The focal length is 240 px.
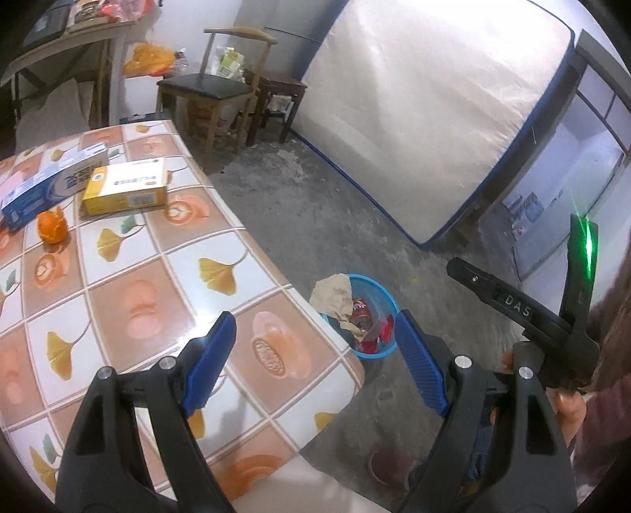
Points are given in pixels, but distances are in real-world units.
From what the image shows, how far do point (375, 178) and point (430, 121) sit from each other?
488mm

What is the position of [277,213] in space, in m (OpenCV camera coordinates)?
(-0.177, -0.174, 1.068)

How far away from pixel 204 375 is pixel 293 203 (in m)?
1.122

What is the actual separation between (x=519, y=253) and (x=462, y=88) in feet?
7.478

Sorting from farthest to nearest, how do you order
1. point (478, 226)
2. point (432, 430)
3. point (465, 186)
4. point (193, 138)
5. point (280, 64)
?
point (478, 226), point (280, 64), point (193, 138), point (465, 186), point (432, 430)

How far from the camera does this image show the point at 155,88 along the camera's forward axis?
1.049 m

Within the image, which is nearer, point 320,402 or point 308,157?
point 320,402

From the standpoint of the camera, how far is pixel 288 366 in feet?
0.679

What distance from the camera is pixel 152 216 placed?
0.246m

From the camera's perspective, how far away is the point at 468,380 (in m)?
0.061

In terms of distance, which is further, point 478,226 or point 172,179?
point 478,226

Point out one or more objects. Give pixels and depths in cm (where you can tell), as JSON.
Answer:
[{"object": "tiled-pattern table", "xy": [157, 276], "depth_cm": 20.7}, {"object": "red wrapper", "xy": [388, 330]}, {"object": "blue basket", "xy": [385, 296], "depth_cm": 69.3}, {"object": "yellow box", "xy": [126, 190], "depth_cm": 21.6}, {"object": "orange", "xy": [51, 227]}, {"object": "red can", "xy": [361, 310], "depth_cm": 66.2}]

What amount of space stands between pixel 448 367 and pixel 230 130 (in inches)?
64.78

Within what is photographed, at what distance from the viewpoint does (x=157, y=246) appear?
227 mm

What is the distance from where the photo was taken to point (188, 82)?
2.626ft

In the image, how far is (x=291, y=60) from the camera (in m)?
1.445

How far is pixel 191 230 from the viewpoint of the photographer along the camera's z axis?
10.19 inches

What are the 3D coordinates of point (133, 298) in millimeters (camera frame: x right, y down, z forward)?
(-177, 44, 183)
